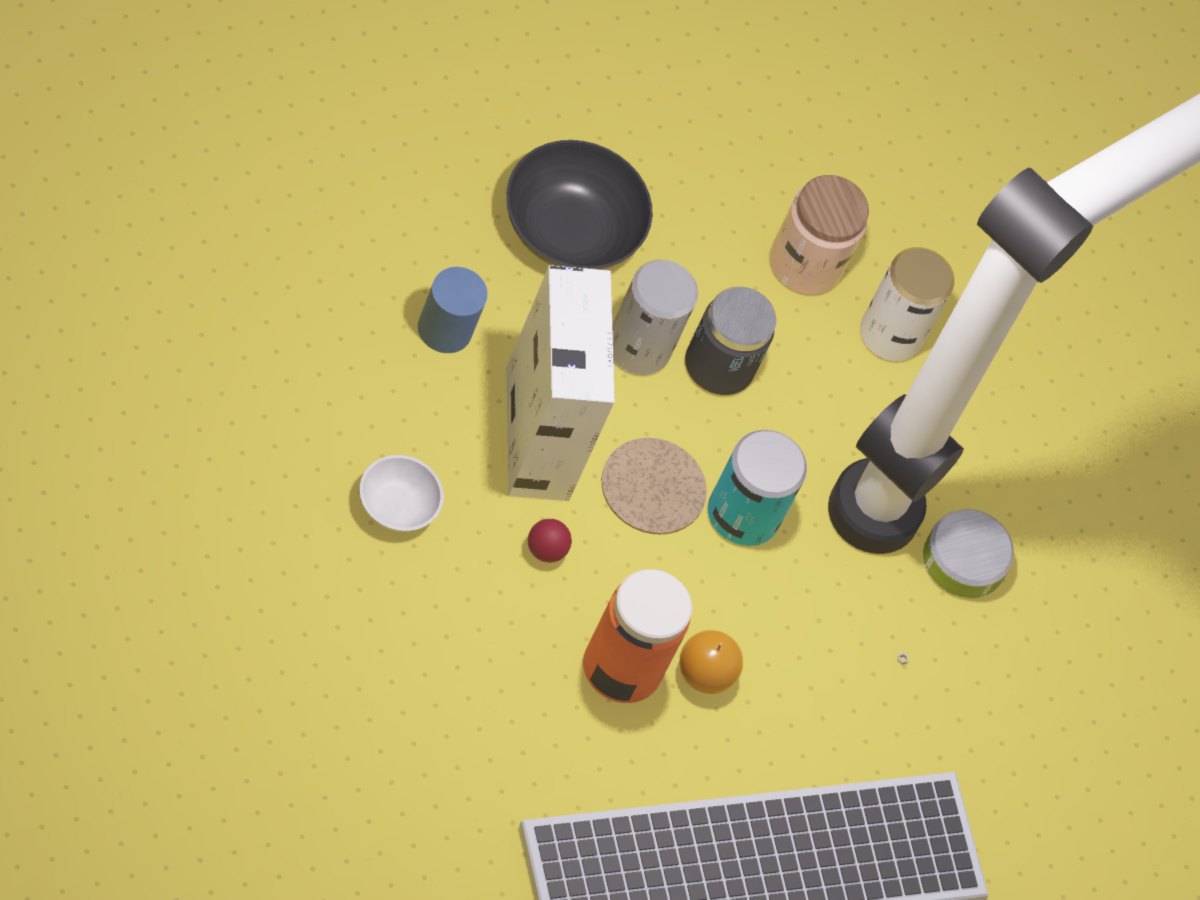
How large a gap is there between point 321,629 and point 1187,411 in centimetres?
94.1

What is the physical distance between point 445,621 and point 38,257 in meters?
0.537

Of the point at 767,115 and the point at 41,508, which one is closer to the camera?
the point at 41,508

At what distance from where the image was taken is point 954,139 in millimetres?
5553

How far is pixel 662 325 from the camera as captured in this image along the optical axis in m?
5.246

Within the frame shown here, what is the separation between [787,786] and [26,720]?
0.726 meters

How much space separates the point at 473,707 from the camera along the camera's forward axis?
5.121 m

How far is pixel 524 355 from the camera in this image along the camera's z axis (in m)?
5.218

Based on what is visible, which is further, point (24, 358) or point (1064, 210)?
point (24, 358)

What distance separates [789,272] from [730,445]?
19.8 centimetres

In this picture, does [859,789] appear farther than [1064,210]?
Yes

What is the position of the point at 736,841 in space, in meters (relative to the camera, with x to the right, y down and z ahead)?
(0.128, 0.368, 5.095)

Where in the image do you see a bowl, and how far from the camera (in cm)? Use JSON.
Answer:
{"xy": [401, 493], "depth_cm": 520.9}

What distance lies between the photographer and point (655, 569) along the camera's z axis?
523.5 centimetres

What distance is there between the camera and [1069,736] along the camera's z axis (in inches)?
206.60

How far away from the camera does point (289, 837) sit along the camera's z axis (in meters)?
5.014

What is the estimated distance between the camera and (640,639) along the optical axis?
504.5 centimetres

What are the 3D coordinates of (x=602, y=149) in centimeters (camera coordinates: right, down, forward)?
(0.2, -29.9, 539.6)

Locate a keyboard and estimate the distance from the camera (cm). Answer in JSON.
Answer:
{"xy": [767, 847], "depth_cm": 509.9}
